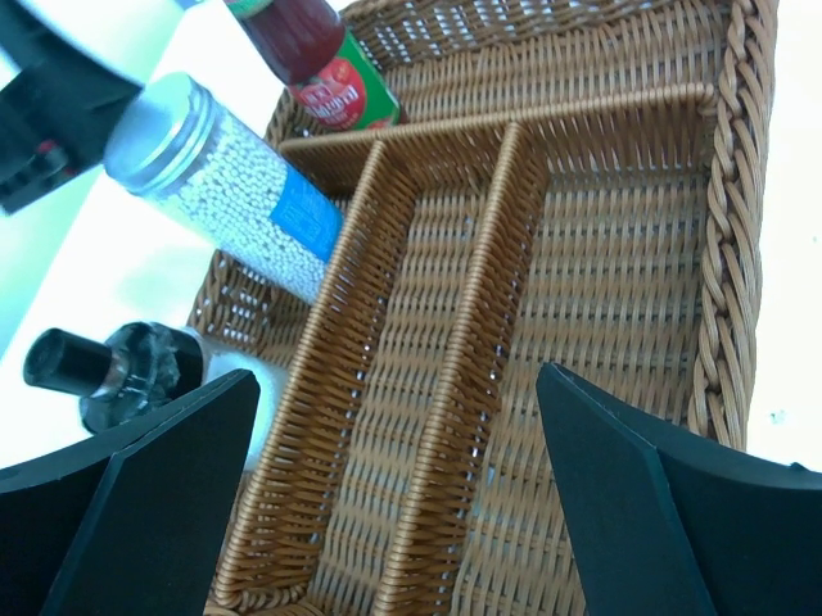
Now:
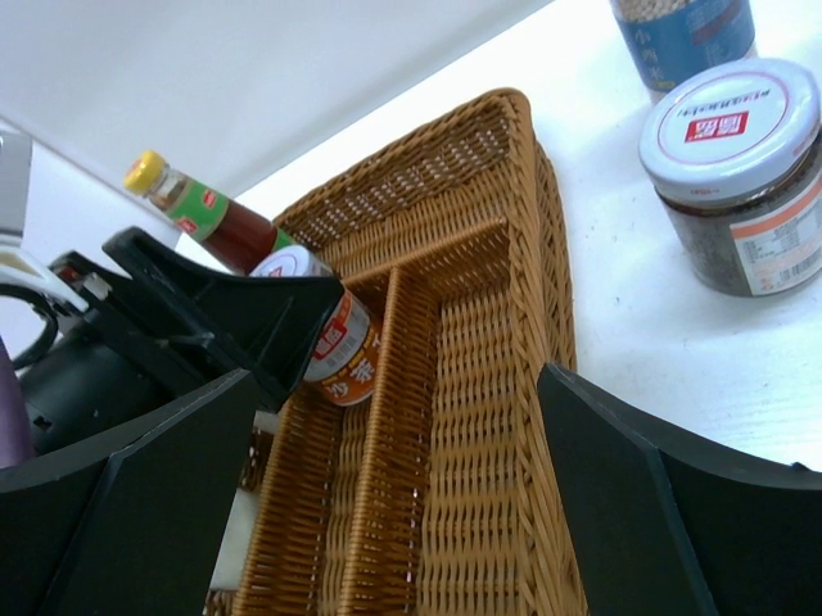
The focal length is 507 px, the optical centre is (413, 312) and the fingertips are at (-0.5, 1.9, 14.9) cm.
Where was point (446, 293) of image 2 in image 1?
[559, 172]
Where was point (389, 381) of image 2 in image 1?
[486, 277]
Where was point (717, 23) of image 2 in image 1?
out of view
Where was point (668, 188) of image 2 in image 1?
out of view
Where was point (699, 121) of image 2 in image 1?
out of view
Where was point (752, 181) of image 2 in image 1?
out of view
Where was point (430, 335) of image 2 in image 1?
[531, 222]
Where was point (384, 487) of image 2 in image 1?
[457, 409]
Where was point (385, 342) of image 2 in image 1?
[489, 223]
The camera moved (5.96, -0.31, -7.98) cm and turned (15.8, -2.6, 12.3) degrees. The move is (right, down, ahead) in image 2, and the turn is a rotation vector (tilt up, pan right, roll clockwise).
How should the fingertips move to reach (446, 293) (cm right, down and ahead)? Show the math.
In image 1: (559, 172)
Lens distortion: small
Without the rotation = (559, 172) rotated by (-15.8, 2.6, -12.3) degrees = (560, 284)
Shift in x = 560 - 446 = 114 px
Pixels from centre = 560 - 413 = 147 px
Depth = (focal length × move right - pixels from centre × move ahead) / shift = (507 × 5.96 - 147 × (-7.98)) / 114 = (3021.72 - (-1173.06)) / 114 = 4194.78 / 114 = 36.8 cm
Right of the camera = (x - centre x) × depth / focal length = (446 - 413) × 36.8 / 507 = 2.4 cm
Down from the camera = (y - centre y) × depth / focal length = (293 - 312) × 36.8 / 507 = -1.4 cm
Offset = (right, down, depth) - fingertips = (2.4, -1.4, 36.8) - (-0.5, 1.9, 14.9) = (2.9, -3.3, 21.9) cm
Between the fingers? no
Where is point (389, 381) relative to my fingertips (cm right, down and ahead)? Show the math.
In image 1: (486, 277)
Lens distortion: small
Without the rotation = (486, 277) rotated by (-15.8, 2.6, -12.3) degrees = (517, 400)
Shift in x = 517 - 389 = 128 px
Pixels from centre = 517 - 413 = 104 px
Depth = (focal length × move right - pixels from centre × move ahead) / shift = (507 × 5.96 - 104 × (-7.98)) / 128 = (3021.72 - (-829.92)) / 128 = 3851.64 / 128 = 30.1 cm
Right of the camera = (x - centre x) × depth / focal length = (389 - 413) × 30.1 / 507 = -1.4 cm
Down from the camera = (y - centre y) × depth / focal length = (381 - 312) × 30.1 / 507 = 4.1 cm
Offset = (right, down, depth) - fingertips = (-1.4, 4.1, 30.1) - (-0.5, 1.9, 14.9) = (-0.9, 2.2, 15.2) cm
Between the fingers? no
